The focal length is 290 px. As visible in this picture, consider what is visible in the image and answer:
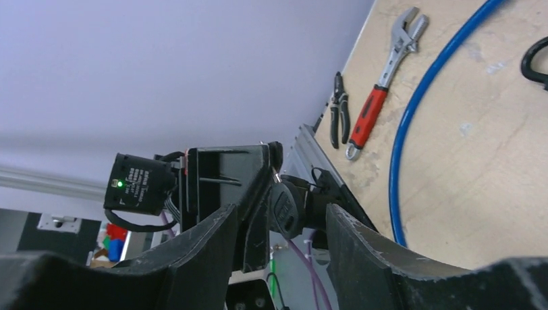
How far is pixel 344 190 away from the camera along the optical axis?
1.688ft

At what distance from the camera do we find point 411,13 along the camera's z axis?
0.443m

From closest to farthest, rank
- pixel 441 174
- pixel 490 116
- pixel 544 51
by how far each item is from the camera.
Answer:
pixel 544 51
pixel 490 116
pixel 441 174

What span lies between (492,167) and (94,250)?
4.140 ft

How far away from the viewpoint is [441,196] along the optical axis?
0.333m

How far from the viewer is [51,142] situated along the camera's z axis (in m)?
0.650

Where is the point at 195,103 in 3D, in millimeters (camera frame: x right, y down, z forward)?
(-176, -115, 667)

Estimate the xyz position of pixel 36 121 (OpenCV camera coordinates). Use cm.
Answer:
(-49.6, -7.0, 62.3)

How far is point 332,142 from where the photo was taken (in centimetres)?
57.8

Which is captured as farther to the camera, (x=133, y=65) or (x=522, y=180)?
(x=133, y=65)

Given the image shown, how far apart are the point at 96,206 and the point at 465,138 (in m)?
1.019

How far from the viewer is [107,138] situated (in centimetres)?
66.8

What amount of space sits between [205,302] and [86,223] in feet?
4.000

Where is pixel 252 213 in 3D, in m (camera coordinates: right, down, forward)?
(-0.014, 0.039, 0.198)

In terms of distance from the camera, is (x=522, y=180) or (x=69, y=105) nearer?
(x=522, y=180)

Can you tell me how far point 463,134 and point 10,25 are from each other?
74.6 cm

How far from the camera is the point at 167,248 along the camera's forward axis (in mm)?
84

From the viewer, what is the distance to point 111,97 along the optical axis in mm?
627

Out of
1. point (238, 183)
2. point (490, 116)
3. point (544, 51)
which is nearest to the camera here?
point (238, 183)

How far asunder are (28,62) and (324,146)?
59.9 cm

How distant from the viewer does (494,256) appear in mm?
265

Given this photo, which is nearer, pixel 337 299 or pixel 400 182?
pixel 337 299

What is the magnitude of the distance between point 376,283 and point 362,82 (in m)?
0.528
